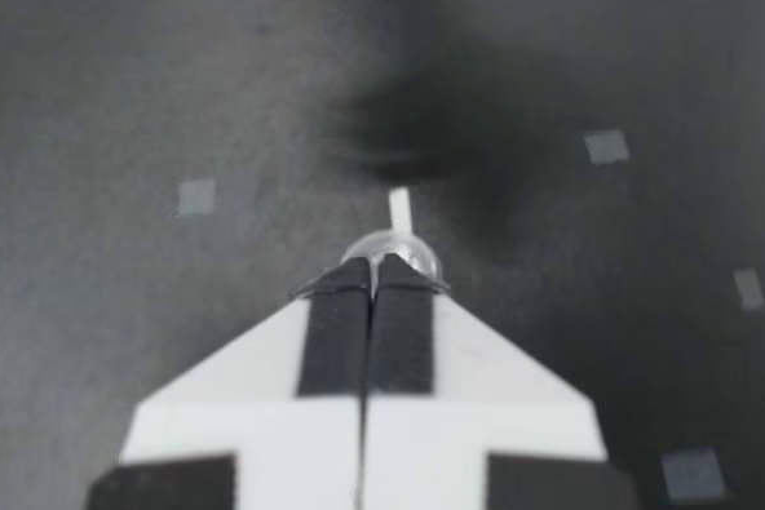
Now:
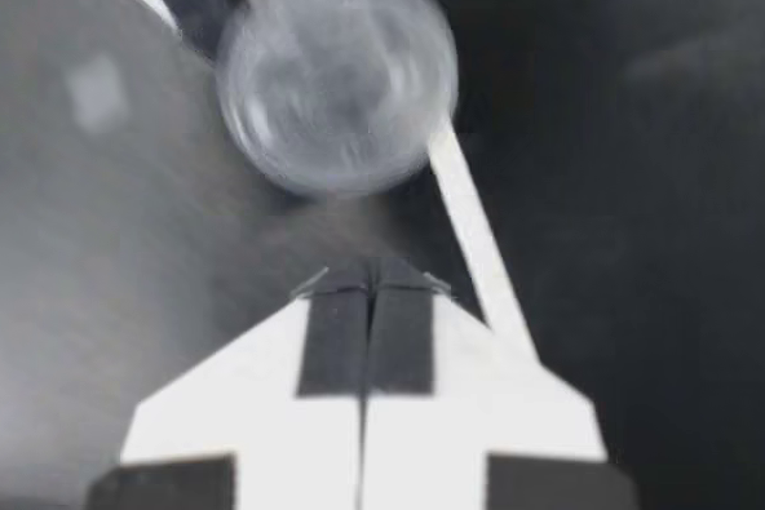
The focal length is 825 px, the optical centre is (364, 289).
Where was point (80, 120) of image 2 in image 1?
[180, 205]
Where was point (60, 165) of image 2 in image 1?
[156, 228]
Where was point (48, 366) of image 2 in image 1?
[107, 351]
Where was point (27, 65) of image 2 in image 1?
[153, 160]
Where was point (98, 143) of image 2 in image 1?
[188, 223]
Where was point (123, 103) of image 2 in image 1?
[213, 204]
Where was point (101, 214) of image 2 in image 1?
[176, 267]
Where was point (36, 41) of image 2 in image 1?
[164, 148]
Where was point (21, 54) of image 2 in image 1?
[150, 152]
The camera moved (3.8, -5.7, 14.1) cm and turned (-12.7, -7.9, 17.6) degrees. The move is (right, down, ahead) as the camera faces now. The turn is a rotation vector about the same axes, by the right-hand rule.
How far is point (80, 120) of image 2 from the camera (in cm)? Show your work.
In image 1: (180, 205)
Lens distortion: small
Corrected for the turn = (180, 205) rotated by (12.7, 7.9, -17.6) degrees = (245, 64)
Parallax in x = 245 - 80 = 165 px
Pixels from centre = 245 - 364 = -119 px
Depth = (focal length * move right - pixels from centre * move ahead) / parallax = (825 * 3.8 - (-119) * 14.1) / 165 = (3135 - (-1677.9)) / 165 = 4812.9 / 165 = 29.2 cm
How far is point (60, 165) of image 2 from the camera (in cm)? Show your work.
In image 1: (156, 228)
Lens distortion: small
Corrected for the turn = (156, 228) rotated by (12.7, 7.9, -17.6) degrees = (231, 95)
Parallax in x = 231 - 60 = 171 px
Pixels from centre = 231 - 364 = -133 px
Depth = (focal length * move right - pixels from centre * move ahead) / parallax = (825 * 3.8 - (-133) * 14.1) / 171 = (3135 - (-1875.3)) / 171 = 5010.3 / 171 = 29.3 cm
